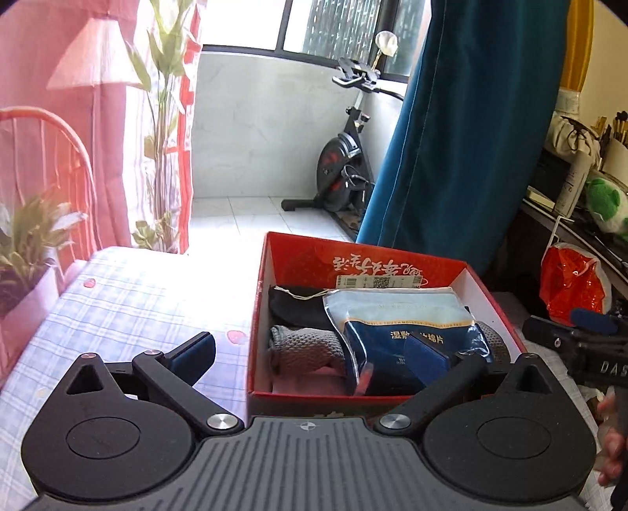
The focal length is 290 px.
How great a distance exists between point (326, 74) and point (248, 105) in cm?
58.6

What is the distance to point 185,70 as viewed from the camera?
2.094 feet

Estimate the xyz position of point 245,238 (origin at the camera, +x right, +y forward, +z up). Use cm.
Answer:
(-35.6, 157.1, 14.0)

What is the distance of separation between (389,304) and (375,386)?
4.26 inches

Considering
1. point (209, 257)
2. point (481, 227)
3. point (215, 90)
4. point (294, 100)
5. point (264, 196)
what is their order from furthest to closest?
1. point (264, 196)
2. point (294, 100)
3. point (215, 90)
4. point (209, 257)
5. point (481, 227)

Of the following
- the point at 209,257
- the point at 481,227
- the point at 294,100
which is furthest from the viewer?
the point at 294,100

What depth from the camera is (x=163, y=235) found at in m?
0.777

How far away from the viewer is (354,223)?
169.1cm

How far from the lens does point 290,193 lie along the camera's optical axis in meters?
2.139

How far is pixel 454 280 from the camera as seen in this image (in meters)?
0.418

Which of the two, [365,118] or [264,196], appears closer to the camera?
[365,118]

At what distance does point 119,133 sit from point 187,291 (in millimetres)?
357

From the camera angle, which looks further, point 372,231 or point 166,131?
point 166,131

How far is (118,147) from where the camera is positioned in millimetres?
462

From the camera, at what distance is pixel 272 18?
1.444m

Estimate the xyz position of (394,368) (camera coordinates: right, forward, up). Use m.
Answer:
(0.066, 0.213, -0.082)

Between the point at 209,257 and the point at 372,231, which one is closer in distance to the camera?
the point at 372,231

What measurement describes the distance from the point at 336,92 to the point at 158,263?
73.23 inches

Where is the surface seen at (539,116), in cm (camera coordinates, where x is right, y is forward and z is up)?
(39.9, 34.3, 25.7)

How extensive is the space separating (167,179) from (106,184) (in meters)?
0.297

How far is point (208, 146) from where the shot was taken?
1.758 meters

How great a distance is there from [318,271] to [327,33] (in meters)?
2.118

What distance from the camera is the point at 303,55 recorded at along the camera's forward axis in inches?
64.26
